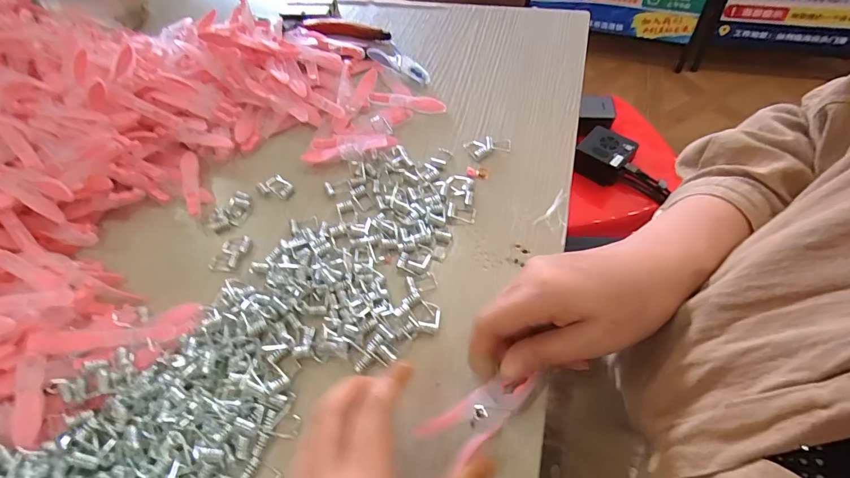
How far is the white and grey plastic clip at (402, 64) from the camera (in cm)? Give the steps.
Endpoints: (366, 49), (430, 81)
Actual span ≈ 7.5 cm
Apparent span = √((430 − 366)² + (81 − 49)²) = 72 px
Focal length ≈ 420 px
Depth = focal length × actual span ÷ apparent span = 420 × 7.5 ÷ 72 = 43.8 cm
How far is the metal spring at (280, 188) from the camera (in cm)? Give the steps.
Endpoints: (269, 178), (291, 196)
Actual span ≈ 2.5 cm
Apparent span = √((291 − 269)² + (196 − 178)²) = 28 px
Depth = focal length × actual span ÷ apparent span = 420 × 2.5 ÷ 28 = 37.5 cm
